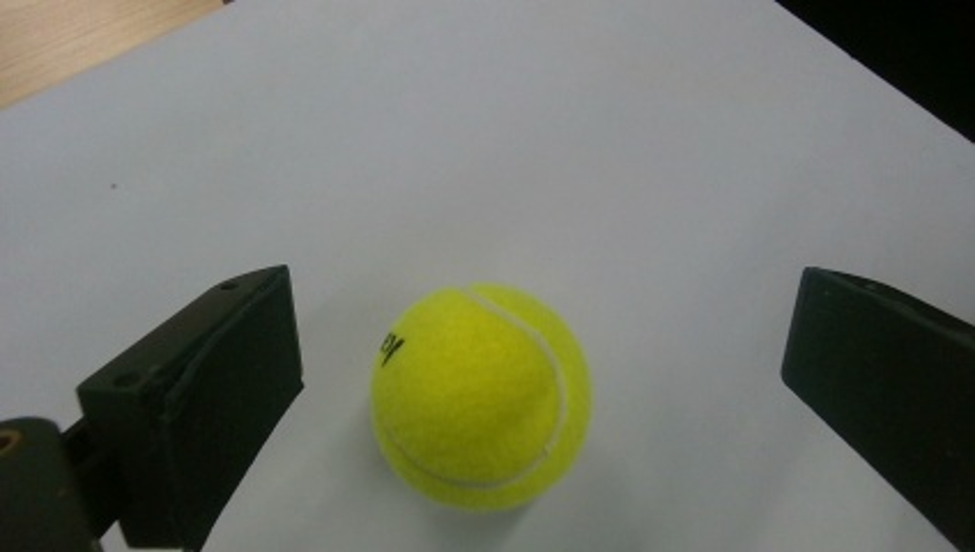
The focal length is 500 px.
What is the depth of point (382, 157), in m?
0.22
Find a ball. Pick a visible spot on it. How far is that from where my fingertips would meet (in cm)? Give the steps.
Where the fingertips would meet: at (532, 285), depth ≈ 11.2 cm
Ball: at (479, 399), depth ≈ 12.0 cm
Forward = object depth − fingertip depth = 12.0 − 11.2 = 0.8 cm
Right of the fingertips ≈ -1.2 cm
Down from the fingertips ≈ 2.8 cm
Distance = √(forward² + right² + down²) = √(0.8² + (-1.2)² + 2.8²) = 3.1 cm
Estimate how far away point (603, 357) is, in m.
0.20
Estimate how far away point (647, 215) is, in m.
0.24
